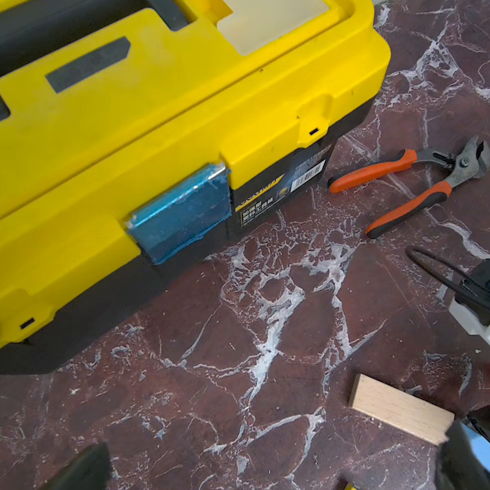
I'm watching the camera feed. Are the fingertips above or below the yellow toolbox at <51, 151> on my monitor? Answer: The fingertips appear below the yellow toolbox at <51, 151> in the shot.
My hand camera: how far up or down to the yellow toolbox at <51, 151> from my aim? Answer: Should be 0.061 metres up.
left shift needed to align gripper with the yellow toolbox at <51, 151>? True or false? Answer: true
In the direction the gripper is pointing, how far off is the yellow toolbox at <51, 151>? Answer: Estimated 0.111 metres.
